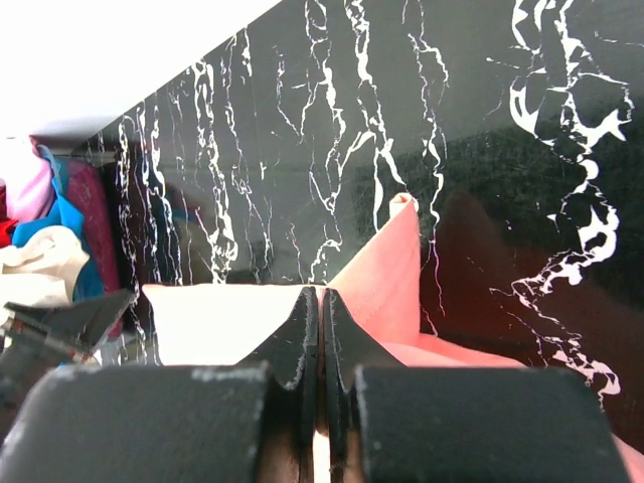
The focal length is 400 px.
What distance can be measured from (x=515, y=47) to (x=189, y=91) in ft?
1.13

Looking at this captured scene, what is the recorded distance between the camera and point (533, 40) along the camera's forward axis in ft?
0.65

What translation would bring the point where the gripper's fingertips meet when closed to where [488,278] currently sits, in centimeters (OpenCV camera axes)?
(9.7, 0.0, 8.1)

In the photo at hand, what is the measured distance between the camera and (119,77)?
0.44 metres

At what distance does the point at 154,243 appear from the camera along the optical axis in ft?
1.79

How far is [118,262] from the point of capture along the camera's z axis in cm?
65.3

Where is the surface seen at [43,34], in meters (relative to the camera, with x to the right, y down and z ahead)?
(-0.238, -0.178, 0.329)

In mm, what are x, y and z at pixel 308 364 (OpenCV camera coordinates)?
(-4, 24, 79)

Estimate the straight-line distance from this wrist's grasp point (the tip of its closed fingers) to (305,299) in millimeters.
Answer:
22

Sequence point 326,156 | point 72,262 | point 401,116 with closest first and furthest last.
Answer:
1. point 401,116
2. point 326,156
3. point 72,262

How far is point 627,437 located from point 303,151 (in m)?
0.27

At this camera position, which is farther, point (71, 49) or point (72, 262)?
point (72, 262)

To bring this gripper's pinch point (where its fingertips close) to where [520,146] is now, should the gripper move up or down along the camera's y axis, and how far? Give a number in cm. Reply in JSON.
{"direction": "up", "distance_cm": 7.3}

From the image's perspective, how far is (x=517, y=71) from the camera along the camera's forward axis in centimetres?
20.6

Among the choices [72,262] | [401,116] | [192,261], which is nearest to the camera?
[401,116]

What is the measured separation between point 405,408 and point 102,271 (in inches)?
27.29

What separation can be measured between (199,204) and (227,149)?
8.5cm

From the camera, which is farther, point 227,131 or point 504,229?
point 227,131

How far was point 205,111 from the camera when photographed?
0.41 m

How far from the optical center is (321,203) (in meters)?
0.32

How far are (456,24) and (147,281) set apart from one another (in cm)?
52.2

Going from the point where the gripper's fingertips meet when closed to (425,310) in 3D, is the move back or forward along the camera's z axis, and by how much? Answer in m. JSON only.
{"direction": "forward", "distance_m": 0.113}

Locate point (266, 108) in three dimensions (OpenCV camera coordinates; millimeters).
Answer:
(-53, -122, 348)

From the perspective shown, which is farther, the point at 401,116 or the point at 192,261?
the point at 192,261

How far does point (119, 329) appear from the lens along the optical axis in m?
0.68

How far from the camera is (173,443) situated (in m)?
0.03

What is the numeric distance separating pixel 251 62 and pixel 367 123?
149 millimetres
